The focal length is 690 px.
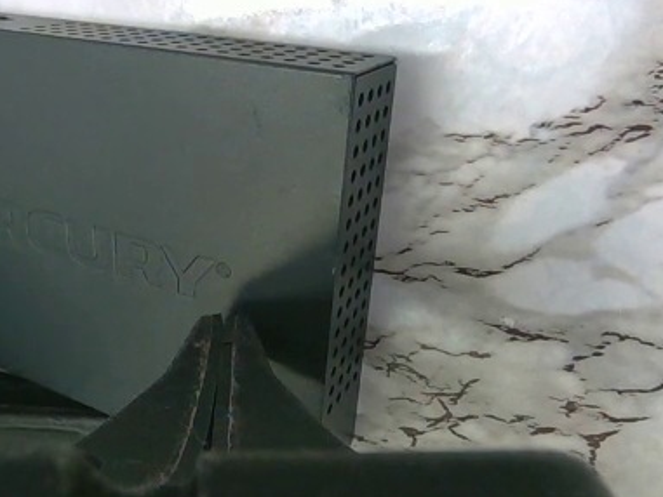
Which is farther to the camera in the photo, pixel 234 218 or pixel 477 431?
pixel 477 431

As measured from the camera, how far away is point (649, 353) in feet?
0.468

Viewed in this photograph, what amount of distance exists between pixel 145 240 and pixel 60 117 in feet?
0.113

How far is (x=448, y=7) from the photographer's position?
0.134 metres

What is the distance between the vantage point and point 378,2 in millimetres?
139

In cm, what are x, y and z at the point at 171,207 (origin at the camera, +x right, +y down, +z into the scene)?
(-3.5, -0.9, 14.6)

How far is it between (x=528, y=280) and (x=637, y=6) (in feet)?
0.182

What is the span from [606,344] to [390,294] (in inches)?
1.81

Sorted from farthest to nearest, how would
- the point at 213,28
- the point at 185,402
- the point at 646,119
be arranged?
the point at 213,28, the point at 646,119, the point at 185,402

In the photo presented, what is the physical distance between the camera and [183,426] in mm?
86

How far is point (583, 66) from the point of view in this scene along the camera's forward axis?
0.129 m

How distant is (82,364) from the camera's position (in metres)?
0.178

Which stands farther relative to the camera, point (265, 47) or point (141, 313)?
point (141, 313)

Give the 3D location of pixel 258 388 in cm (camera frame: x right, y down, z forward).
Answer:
(-1.1, 2.1, 10.1)

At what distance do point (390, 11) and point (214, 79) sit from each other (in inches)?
1.50

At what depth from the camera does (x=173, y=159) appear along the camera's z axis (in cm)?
14.1

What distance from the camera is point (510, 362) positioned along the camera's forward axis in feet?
0.509

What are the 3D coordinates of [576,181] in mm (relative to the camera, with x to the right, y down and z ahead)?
(47, -13, 136)

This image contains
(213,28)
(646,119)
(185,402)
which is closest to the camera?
(185,402)

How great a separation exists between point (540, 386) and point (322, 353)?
0.049 m

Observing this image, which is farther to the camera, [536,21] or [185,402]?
[536,21]

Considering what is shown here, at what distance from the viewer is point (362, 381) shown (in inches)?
6.83

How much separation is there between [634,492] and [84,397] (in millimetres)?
137
